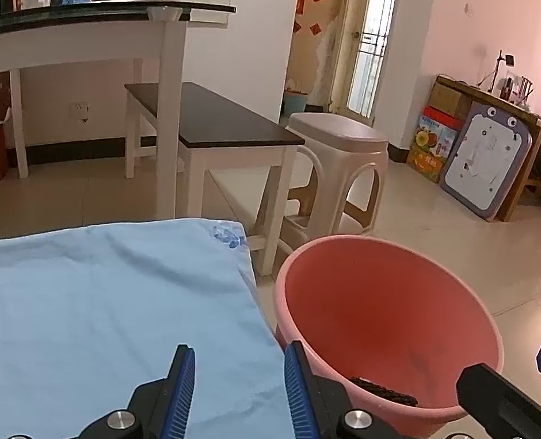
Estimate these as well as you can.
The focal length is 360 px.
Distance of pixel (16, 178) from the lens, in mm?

1430 mm

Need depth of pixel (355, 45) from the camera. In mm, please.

3052 mm

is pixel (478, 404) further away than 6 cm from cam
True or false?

true

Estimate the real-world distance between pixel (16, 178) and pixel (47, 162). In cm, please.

21.5 cm

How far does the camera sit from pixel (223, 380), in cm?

23.3 cm

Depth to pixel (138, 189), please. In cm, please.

150.6 cm

